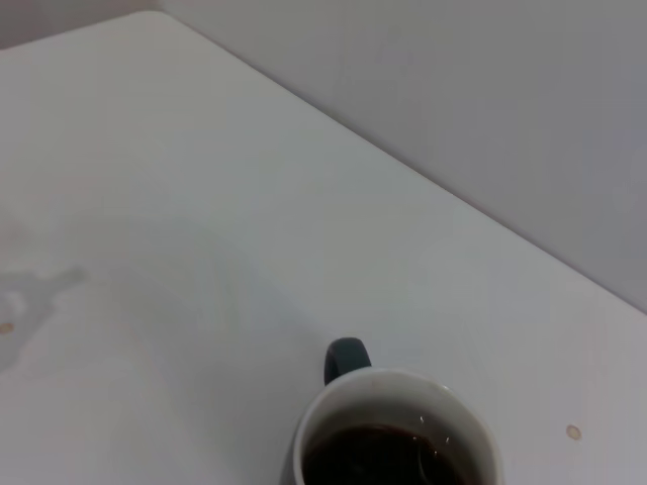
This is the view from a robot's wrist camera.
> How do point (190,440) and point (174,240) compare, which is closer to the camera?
Point (190,440), by the look of it.
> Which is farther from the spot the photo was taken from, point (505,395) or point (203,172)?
Point (203,172), it's more distant.
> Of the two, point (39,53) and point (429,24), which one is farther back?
Point (39,53) lies farther out.
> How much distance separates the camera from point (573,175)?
39.1 centimeters.
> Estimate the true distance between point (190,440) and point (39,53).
Straight line: 44.7 centimeters.
